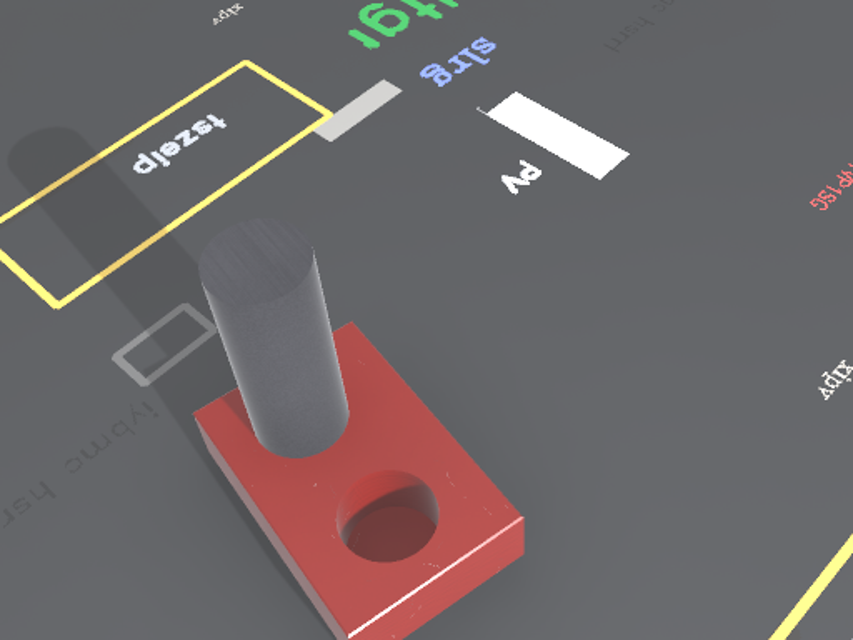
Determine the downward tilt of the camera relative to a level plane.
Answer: 51°
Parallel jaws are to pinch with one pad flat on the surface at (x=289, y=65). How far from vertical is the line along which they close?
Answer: 0°
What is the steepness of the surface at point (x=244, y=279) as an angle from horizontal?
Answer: 0°
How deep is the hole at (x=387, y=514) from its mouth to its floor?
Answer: 1.9 centimeters
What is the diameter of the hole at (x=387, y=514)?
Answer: 2.6 centimeters
